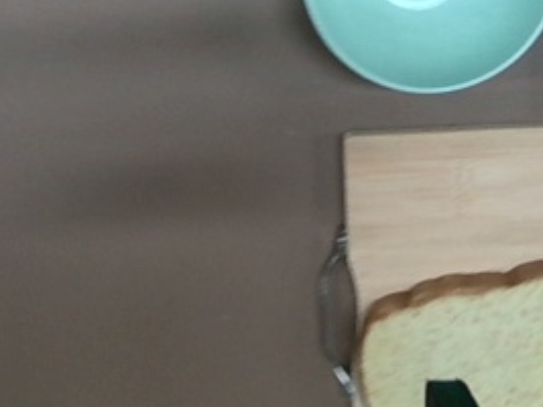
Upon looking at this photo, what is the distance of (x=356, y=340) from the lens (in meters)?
0.512

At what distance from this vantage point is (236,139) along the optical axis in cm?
48.6

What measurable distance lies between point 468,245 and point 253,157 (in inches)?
5.57

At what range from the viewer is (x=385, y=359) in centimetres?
49.8

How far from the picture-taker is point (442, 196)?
479 millimetres

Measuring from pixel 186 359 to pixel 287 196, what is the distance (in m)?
0.132

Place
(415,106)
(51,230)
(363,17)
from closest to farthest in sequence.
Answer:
(363,17)
(415,106)
(51,230)

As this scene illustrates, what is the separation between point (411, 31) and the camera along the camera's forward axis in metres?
0.441

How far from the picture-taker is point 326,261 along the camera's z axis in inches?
20.00

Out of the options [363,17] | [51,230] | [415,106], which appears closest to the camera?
[363,17]

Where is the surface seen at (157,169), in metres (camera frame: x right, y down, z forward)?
(-0.072, -0.022, 0.495)

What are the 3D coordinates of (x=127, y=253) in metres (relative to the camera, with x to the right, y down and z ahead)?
(-0.094, 0.031, 0.515)

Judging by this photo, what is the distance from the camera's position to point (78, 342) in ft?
1.765

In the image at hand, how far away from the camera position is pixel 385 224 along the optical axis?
0.487 metres

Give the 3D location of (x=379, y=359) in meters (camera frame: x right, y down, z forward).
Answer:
(0.065, 0.094, 0.498)

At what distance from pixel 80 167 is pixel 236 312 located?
13.8 centimetres

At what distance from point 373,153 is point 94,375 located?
242 mm

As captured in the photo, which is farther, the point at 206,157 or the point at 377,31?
the point at 206,157

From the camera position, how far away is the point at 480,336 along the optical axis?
488 millimetres

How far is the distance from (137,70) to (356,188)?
0.152 meters

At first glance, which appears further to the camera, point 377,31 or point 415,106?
point 415,106

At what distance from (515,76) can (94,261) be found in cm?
28.8

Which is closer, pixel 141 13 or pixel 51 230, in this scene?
pixel 141 13
